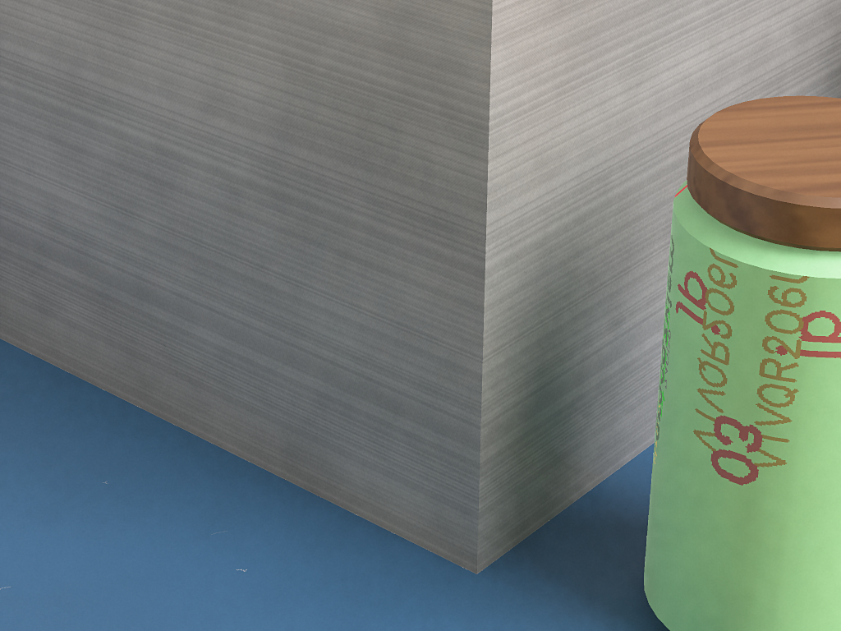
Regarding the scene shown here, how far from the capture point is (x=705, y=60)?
0.604m

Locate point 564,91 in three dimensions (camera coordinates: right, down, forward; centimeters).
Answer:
(4.1, -6.3, 54.6)

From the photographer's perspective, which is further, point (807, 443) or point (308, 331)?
point (308, 331)

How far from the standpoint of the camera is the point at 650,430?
2.152 feet

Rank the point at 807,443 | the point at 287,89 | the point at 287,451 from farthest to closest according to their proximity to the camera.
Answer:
1. the point at 287,451
2. the point at 287,89
3. the point at 807,443

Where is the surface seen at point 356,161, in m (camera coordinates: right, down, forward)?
(-0.019, -0.045, 0.561)

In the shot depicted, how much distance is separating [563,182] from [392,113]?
5.6 centimetres

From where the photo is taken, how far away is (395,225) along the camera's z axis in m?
0.560

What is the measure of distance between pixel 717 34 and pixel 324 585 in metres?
0.211

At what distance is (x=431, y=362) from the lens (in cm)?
57.2

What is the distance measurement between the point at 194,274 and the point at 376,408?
0.267 ft

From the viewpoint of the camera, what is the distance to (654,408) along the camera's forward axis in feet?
2.143

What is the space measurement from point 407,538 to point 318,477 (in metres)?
0.039

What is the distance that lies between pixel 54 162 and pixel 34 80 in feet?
0.094

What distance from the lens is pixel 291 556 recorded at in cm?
60.2

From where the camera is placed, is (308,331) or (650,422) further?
(650,422)

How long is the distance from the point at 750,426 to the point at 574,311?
0.094m

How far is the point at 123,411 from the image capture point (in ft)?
2.218

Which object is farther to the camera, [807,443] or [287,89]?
[287,89]

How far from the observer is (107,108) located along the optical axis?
62.7cm

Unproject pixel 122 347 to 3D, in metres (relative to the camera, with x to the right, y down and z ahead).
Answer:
(-0.104, 0.011, 0.671)

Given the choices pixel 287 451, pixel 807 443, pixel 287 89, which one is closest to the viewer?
pixel 807 443

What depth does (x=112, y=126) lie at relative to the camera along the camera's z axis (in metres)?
0.629
